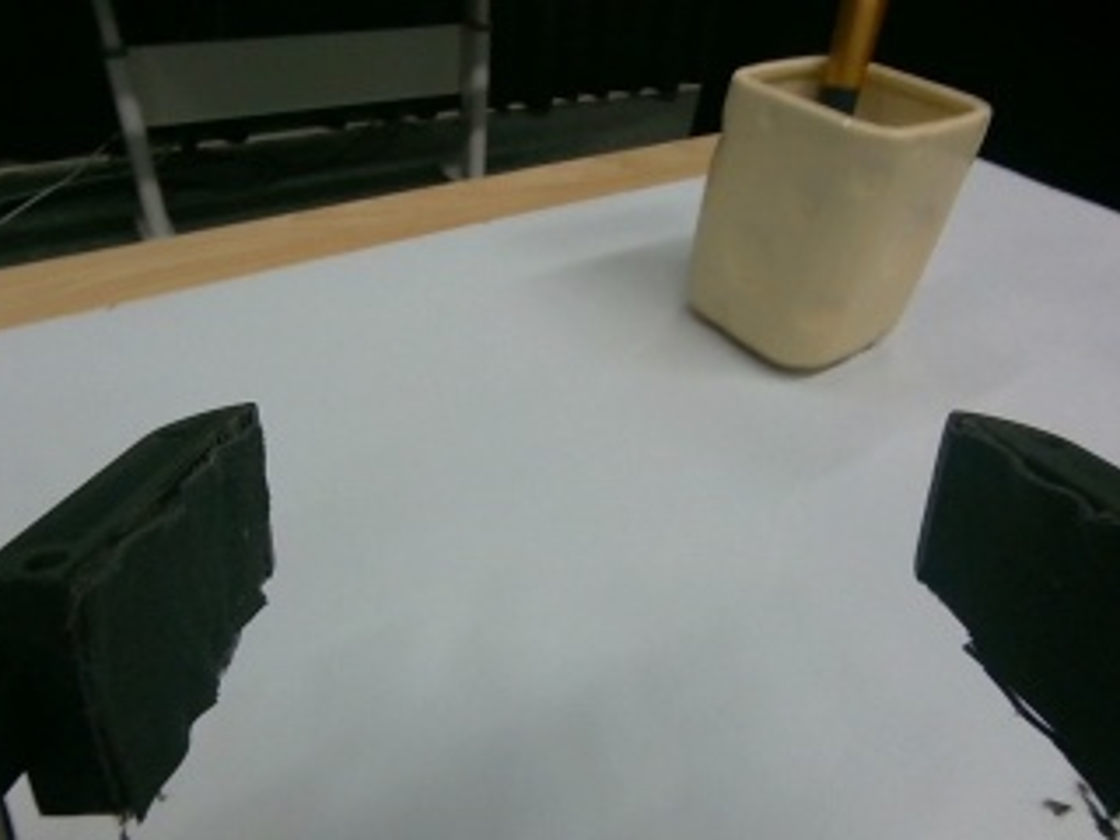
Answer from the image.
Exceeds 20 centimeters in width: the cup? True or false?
False.
